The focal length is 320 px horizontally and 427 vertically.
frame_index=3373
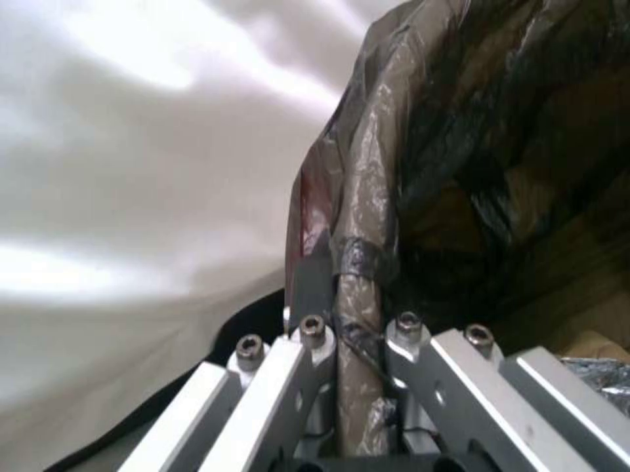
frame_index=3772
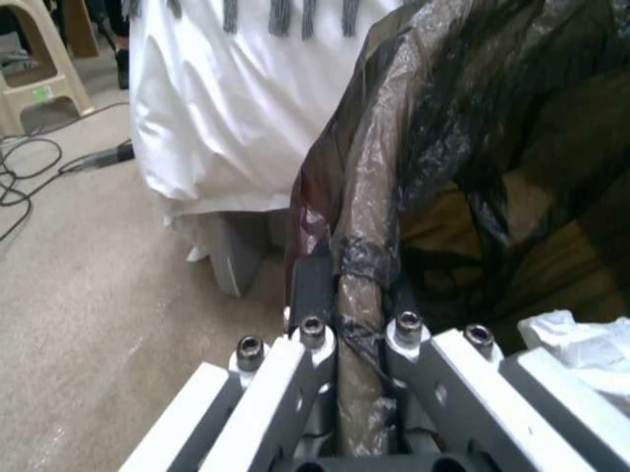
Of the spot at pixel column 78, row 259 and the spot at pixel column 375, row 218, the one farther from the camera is the spot at pixel column 78, row 259.
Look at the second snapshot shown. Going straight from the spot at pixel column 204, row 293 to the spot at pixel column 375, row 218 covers 60.1 cm.
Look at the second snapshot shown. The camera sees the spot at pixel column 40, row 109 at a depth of 143.4 cm.
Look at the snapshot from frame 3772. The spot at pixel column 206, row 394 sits 8.2 cm from the camera.
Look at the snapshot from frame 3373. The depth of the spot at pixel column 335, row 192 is 13.7 cm.
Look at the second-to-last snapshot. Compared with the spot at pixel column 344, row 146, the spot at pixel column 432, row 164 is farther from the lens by 2.4 cm.
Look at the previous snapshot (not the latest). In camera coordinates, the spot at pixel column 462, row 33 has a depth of 13.3 cm.
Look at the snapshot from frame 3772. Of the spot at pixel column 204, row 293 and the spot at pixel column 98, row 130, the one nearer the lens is the spot at pixel column 204, row 293.
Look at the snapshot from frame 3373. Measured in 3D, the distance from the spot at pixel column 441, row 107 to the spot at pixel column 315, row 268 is 8.2 cm.
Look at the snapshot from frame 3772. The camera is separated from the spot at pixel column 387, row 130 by 12.2 cm.
